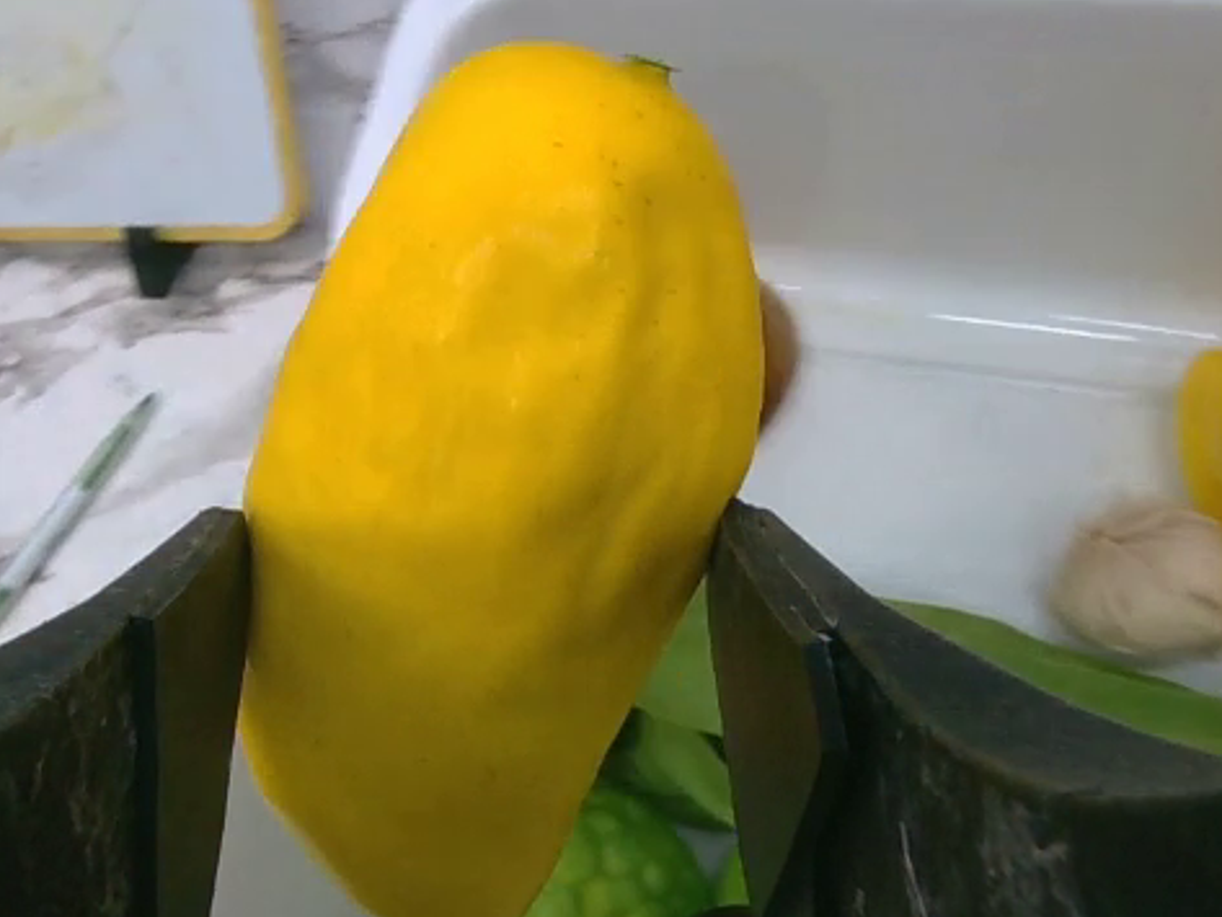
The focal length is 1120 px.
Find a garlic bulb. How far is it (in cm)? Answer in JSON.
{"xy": [1145, 595], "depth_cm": 30.5}
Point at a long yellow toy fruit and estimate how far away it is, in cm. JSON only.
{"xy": [505, 445], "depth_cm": 12.6}
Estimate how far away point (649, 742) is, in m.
0.31
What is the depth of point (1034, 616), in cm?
34.3
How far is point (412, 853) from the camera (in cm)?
14.6
